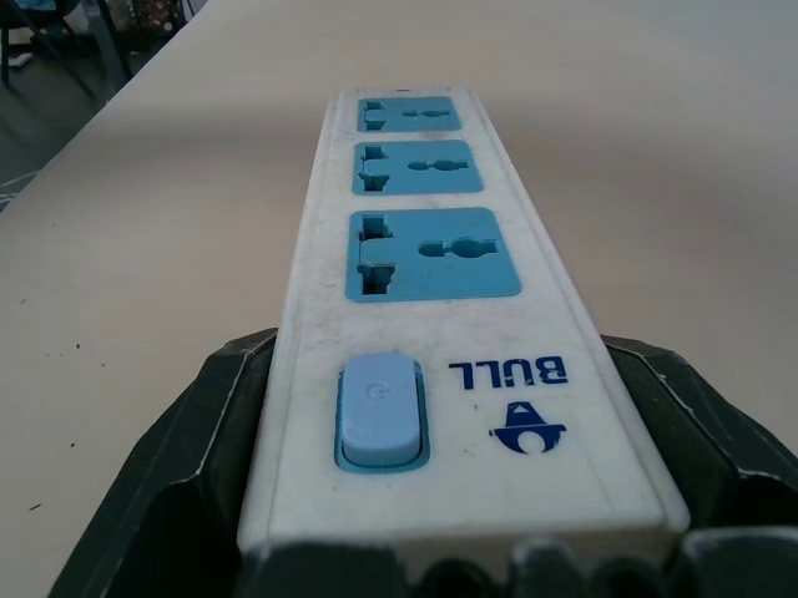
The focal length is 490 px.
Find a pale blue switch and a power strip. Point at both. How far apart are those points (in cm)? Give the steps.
Pale blue switch: at (380, 420), depth ≈ 6.5 cm
Power strip: at (439, 339), depth ≈ 8.0 cm
Offset across the image ≈ 1.3 cm
Depth offset = 8.0 − 6.5 = 1.5 cm
Distance = √(offset across the image² + depth offset²) = √(1.3² + 1.5²) = 2.0 cm
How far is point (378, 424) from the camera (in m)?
0.065
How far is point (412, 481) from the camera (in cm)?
6.3
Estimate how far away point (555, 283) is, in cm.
9.0
